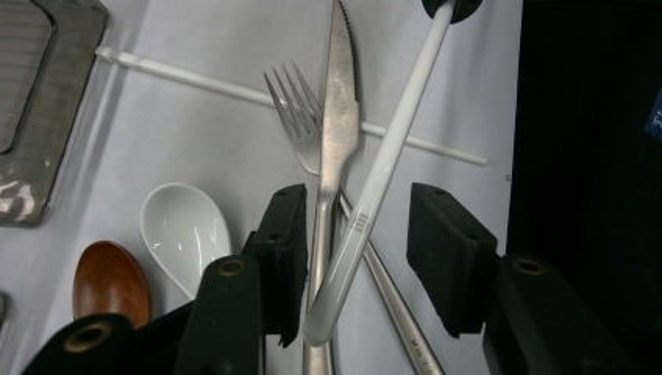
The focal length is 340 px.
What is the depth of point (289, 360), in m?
0.170
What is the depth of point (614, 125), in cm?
20.8
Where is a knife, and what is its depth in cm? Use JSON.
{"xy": [339, 117], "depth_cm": 18.6}
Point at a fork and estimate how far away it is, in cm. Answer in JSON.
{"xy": [302, 117], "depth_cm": 19.5}
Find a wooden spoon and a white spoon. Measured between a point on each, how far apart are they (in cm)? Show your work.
Wooden spoon: at (110, 282), depth ≈ 17.1 cm
White spoon: at (183, 230), depth ≈ 17.5 cm
Gap in the image plane ≈ 4.4 cm
Depth gap = 17.5 − 17.1 = 0.4 cm
Straight-line distance = √(gap in the image plane² + depth gap²) = √(4.4² + 0.4²) = 4.4 cm
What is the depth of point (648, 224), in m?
0.186
